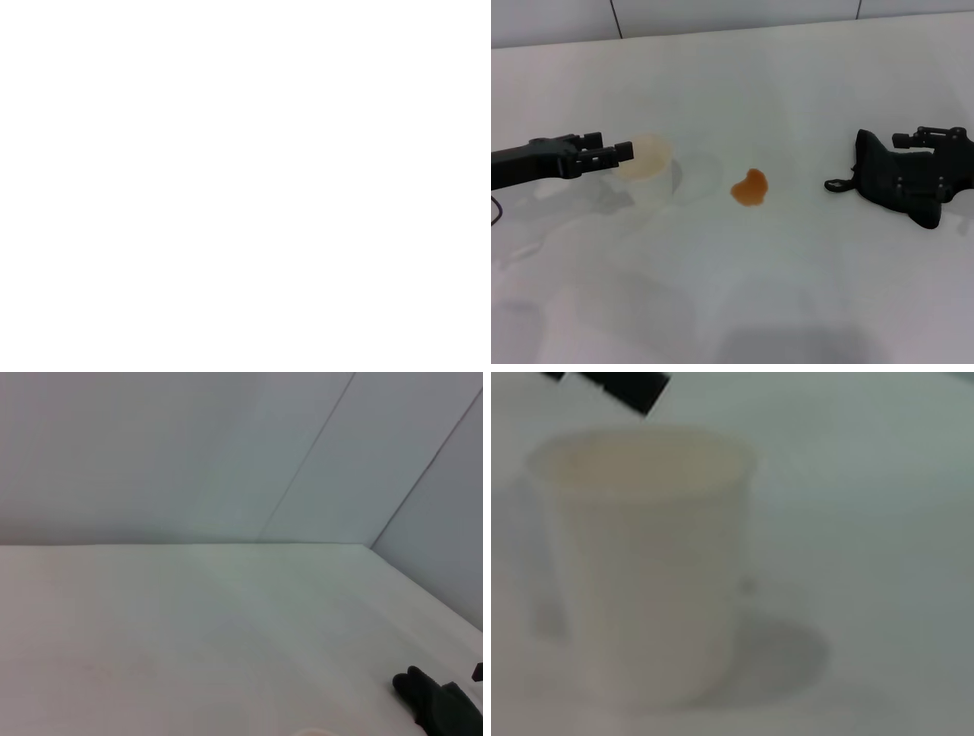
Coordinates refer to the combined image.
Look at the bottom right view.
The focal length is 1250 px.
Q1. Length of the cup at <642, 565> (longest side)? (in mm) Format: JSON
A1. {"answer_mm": 100}

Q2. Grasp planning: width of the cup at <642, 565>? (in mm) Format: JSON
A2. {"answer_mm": 63}

